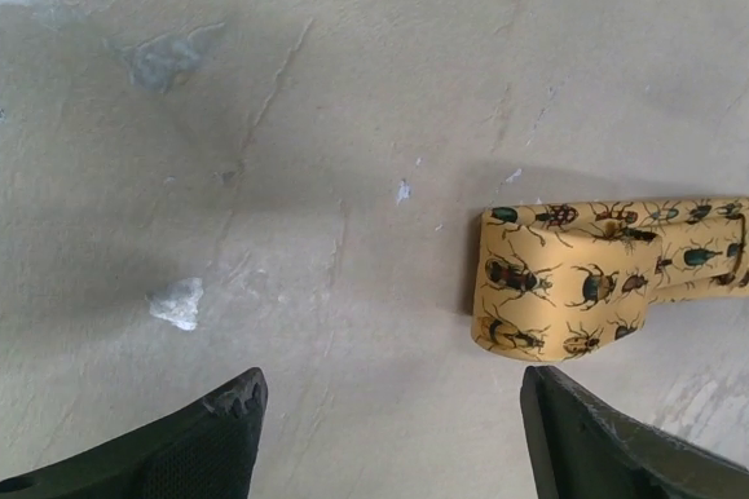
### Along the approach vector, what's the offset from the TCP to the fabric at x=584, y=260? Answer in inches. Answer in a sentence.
Along the tool axis, the fabric at x=584, y=260 sits beyond the tool tip by 2.4 in.

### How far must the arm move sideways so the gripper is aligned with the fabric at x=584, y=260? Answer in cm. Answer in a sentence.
In the left-right direction, the fabric at x=584, y=260 is displaced from the claw by 6.2 cm to the right.

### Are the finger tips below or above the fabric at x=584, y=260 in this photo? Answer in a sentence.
The finger tips appear below the fabric at x=584, y=260 in the photo.

